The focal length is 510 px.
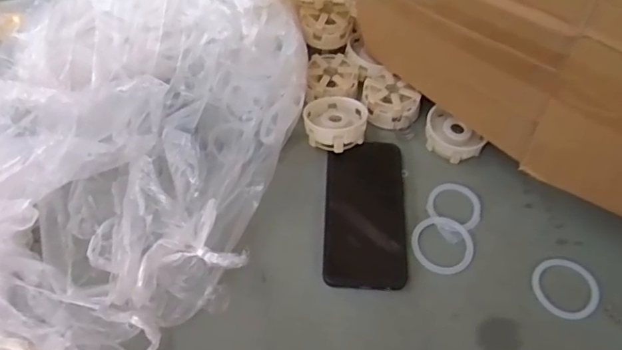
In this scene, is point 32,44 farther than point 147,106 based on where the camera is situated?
Yes

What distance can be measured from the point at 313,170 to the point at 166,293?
0.19 metres

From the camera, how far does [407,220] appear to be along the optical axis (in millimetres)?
504

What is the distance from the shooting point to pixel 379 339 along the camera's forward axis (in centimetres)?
43.7

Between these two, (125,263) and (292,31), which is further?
(292,31)

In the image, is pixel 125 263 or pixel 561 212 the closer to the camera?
pixel 125 263

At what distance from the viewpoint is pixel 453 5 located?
427 millimetres

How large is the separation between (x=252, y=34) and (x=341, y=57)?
12.1 centimetres

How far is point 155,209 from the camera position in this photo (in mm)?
414

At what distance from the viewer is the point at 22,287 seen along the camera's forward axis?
0.44 metres

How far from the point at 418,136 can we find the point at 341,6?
0.584 feet

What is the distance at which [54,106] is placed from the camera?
0.42m

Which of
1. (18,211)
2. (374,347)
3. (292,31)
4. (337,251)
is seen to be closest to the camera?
(18,211)

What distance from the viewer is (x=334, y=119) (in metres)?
0.55

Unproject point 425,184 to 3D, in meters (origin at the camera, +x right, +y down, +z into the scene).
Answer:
(0.120, 0.010, 0.531)

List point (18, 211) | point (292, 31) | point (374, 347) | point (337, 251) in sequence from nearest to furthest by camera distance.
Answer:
1. point (18, 211)
2. point (374, 347)
3. point (337, 251)
4. point (292, 31)

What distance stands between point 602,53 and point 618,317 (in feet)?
0.80

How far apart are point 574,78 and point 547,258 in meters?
0.19

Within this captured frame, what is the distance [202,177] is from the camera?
1.429 ft

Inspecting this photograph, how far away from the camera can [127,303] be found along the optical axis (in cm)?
42.3

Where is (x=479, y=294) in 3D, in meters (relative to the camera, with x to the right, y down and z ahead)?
(0.154, 0.109, 0.464)

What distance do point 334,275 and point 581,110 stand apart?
0.25 meters

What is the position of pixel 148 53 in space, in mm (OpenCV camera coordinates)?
(-170, -128, 532)
